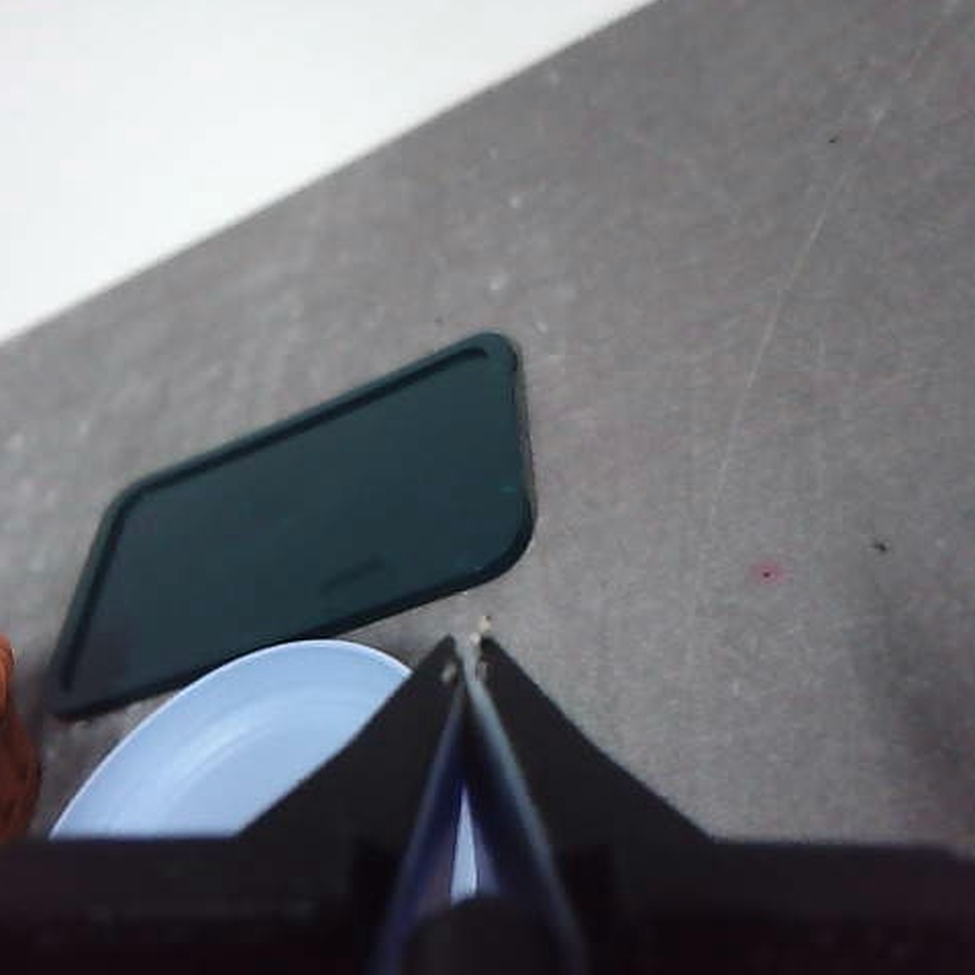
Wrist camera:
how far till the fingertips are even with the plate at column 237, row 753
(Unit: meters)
0.216 m
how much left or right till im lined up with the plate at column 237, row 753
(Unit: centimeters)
left: 9.7 cm
